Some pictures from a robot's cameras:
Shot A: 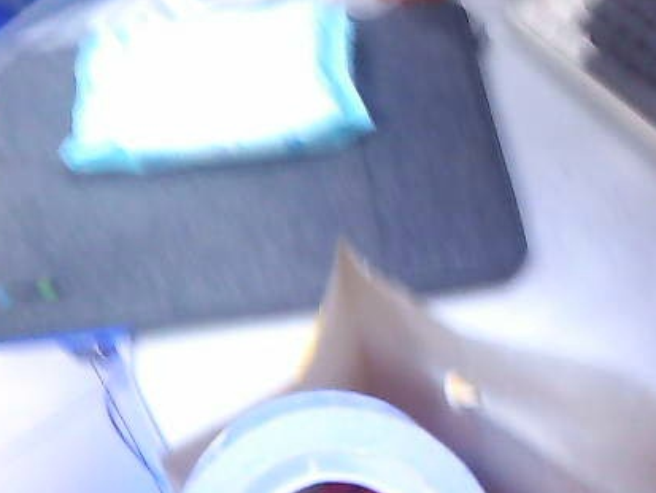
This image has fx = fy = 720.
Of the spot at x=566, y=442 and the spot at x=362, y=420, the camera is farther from the spot at x=566, y=442.
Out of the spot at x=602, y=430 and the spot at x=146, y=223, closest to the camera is the spot at x=602, y=430.
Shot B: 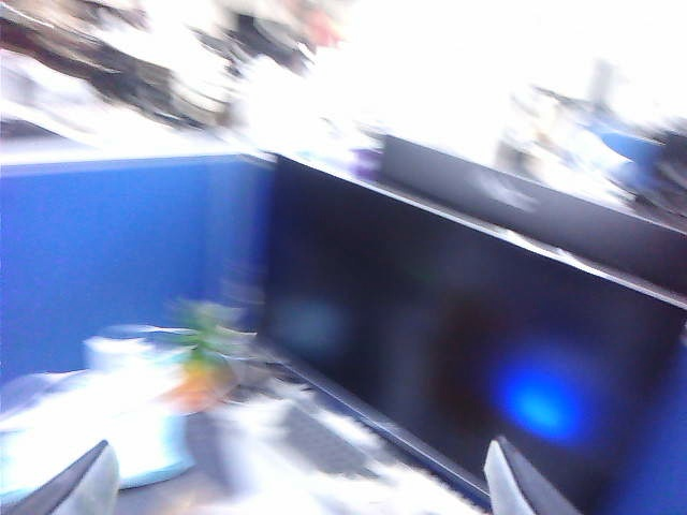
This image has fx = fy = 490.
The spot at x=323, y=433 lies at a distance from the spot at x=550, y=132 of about 83 inches.
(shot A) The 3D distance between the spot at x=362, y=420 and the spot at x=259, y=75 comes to 19 inches.
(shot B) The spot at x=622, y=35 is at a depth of 89 inches.
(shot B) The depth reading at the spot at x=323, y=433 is 35 inches.
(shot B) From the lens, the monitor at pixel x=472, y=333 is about 24 inches away.
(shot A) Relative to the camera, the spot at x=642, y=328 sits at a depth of 20 inches.
